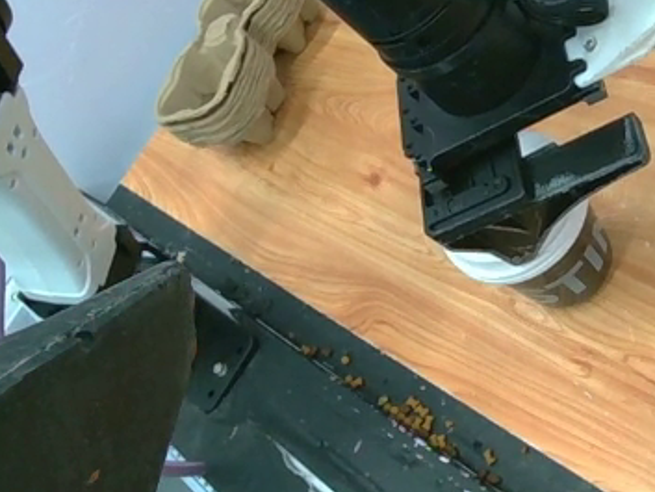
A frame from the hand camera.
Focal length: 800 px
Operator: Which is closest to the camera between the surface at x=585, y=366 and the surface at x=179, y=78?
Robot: surface at x=585, y=366
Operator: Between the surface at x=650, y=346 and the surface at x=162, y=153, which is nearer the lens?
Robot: surface at x=650, y=346
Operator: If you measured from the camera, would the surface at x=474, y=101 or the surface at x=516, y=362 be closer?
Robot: surface at x=474, y=101
